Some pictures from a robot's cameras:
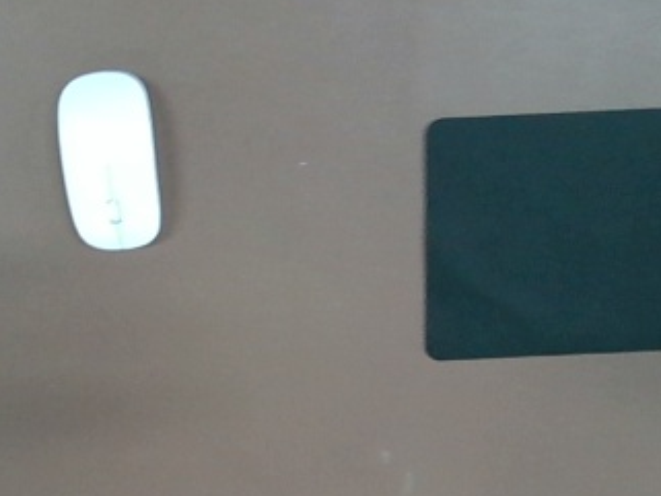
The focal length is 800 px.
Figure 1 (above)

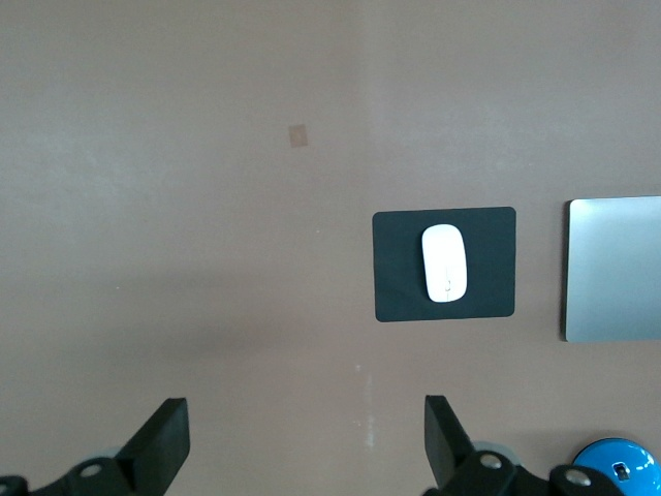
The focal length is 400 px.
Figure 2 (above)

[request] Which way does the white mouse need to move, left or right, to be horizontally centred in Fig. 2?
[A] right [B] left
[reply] B
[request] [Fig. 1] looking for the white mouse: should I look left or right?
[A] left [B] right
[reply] A
